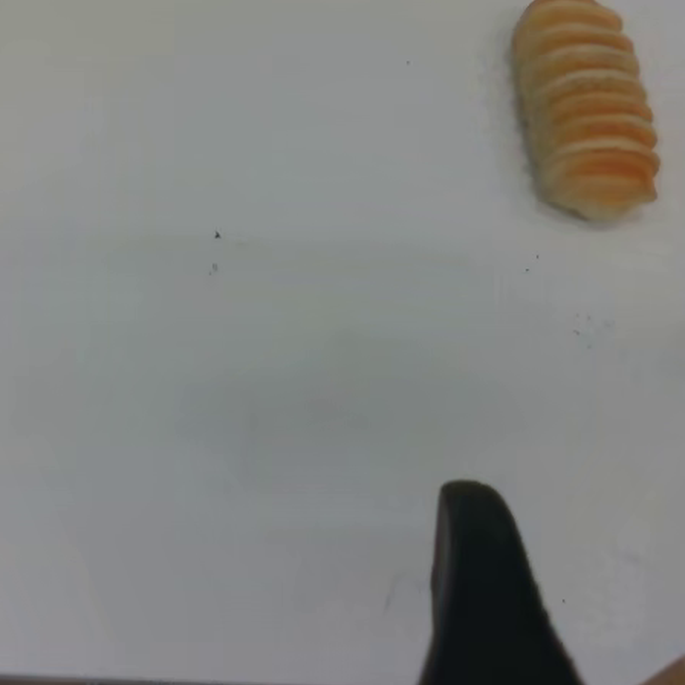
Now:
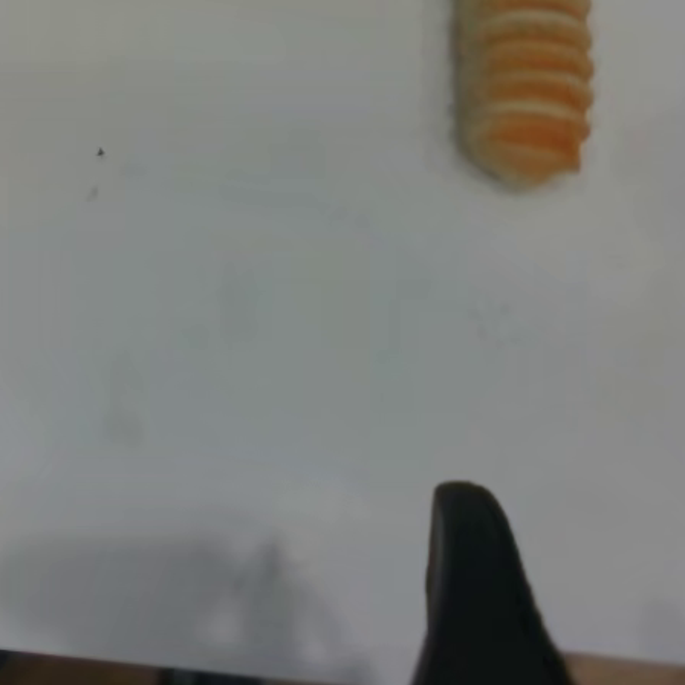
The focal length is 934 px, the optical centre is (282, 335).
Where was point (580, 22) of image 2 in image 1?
[633, 77]
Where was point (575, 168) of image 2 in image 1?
[652, 197]
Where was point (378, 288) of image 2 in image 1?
[482, 322]
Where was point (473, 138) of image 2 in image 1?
[550, 181]
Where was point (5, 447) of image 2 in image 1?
[149, 489]
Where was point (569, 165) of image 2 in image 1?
[646, 193]
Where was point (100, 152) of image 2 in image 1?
[215, 236]
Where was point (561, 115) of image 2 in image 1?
[631, 148]
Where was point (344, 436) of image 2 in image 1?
[469, 456]
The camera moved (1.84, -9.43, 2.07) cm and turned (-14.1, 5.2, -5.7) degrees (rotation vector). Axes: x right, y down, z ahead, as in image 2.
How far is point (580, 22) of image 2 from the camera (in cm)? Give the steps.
In image 1: (633, 77)
Lens distortion: small
With the camera's turn undone = (633, 77) rotated by (14.1, -5.2, 5.7) degrees = (606, -144)
Disparity in y = -144 - 22 = -166 px
Pixels from centre = -144 - 335 = -479 px
Depth = (focal length × move down - pixels from centre × move ahead) / disparity = (934 × (-9.43) - (-479) × 2.07) / (-166) = (-8807.62 - (-991.53)) / (-166) = -7816.09 / (-166) = 47.1 cm
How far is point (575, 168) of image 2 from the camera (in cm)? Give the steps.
In image 1: (652, 197)
Lens distortion: small
With the camera's turn undone = (652, 197) rotated by (14.1, -5.2, 5.7) degrees = (601, -7)
Disparity in y = -7 - 168 = -175 px
Pixels from centre = -7 - 335 = -342 px
Depth = (focal length × move down - pixels from centre × move ahead) / disparity = (934 × (-9.43) - (-342) × 2.07) / (-175) = (-8807.62 - (-707.94)) / (-175) = -8099.68 / (-175) = 46.3 cm
